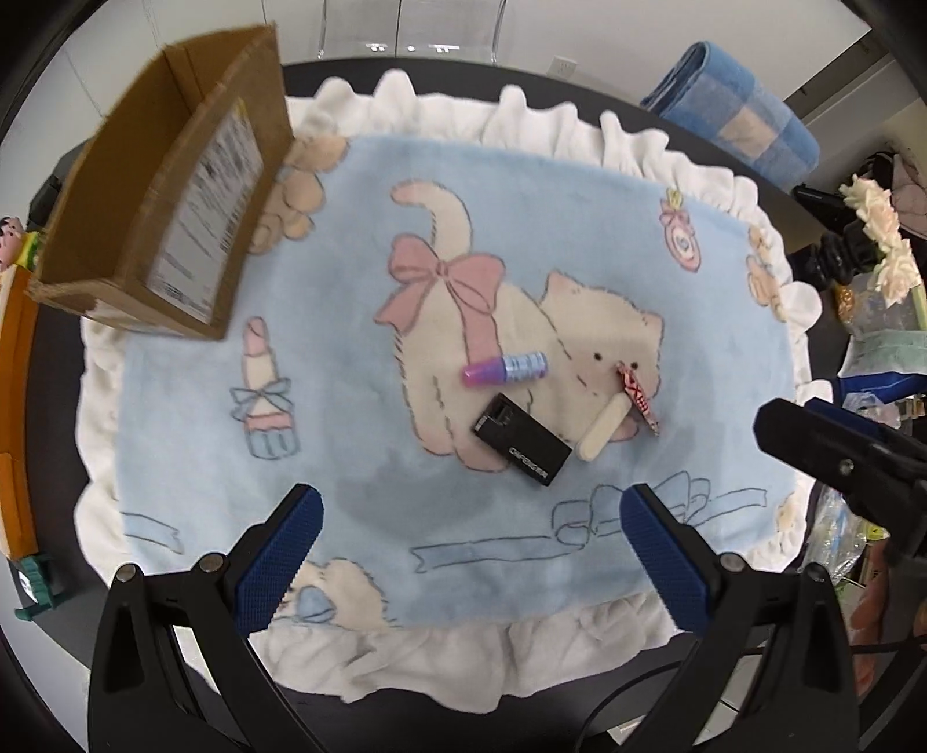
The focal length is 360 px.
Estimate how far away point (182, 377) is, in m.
0.195
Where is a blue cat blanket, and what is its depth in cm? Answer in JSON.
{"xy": [192, 417], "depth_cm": 19.4}
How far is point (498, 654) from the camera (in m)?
0.212
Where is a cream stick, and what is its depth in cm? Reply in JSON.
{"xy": [602, 427], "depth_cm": 24.8}
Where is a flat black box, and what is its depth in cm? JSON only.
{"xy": [521, 439], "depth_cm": 23.5}
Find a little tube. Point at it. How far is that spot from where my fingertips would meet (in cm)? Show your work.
Where the fingertips would meet: at (471, 475), depth ≈ 13.1 cm
Little tube: at (506, 368), depth ≈ 23.1 cm
Forward = object depth - fingertip depth = 23.1 - 13.1 = 10.0 cm
Right of the fingertips ≈ 2.3 cm
Down from the fingertips ≈ -4.4 cm
Distance = sqrt(forward^2 + right^2 + down^2) = sqrt(10.0^2 + 2.3^2 + (-4.4)^2) = 11.2 cm
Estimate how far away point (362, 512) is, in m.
0.215
